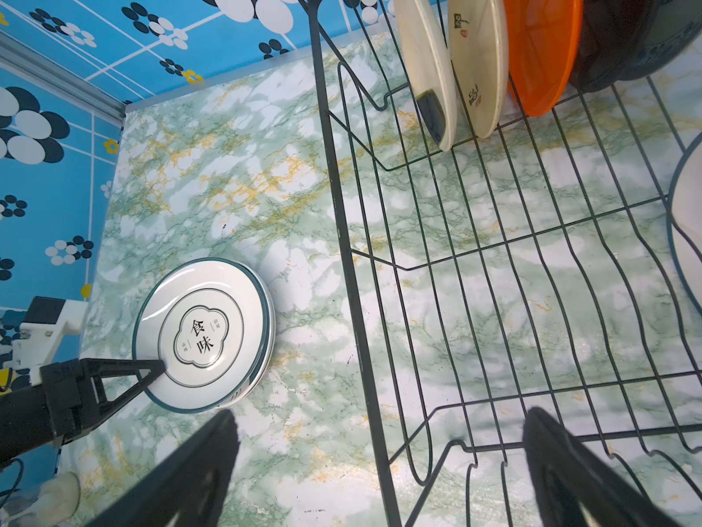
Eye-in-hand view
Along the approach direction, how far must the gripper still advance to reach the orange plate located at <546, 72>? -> 23.1 centimeters.
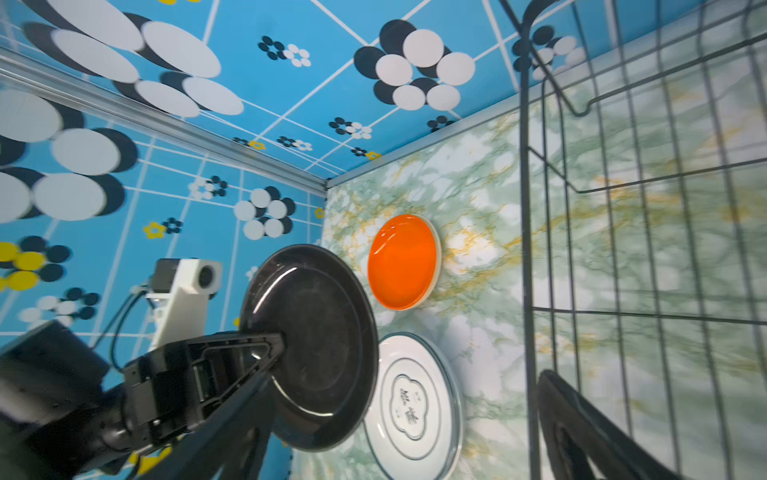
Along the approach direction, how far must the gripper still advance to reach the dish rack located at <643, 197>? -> 19.6 centimeters.
